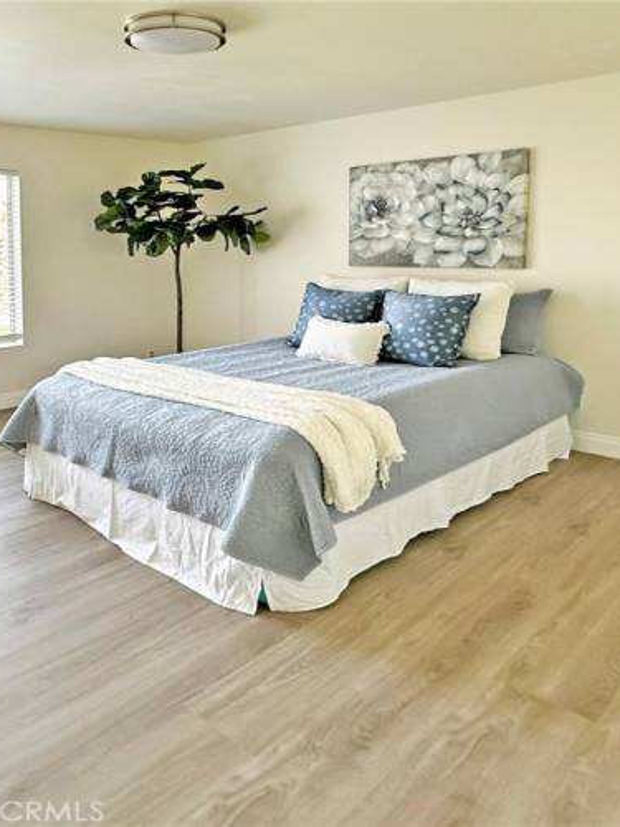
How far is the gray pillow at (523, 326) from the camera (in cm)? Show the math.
Opposite edges: (531, 290), (520, 354)
Physical size ≈ 37.2 cm
Size in pixels = sqrt((531 - 520)^2 + (354 - 290)^2) = 65 px
Focal length ≈ 740 px
Depth = focal length * physical size / size in pixels = 740 * 37.2 / 65 = 423.5 cm
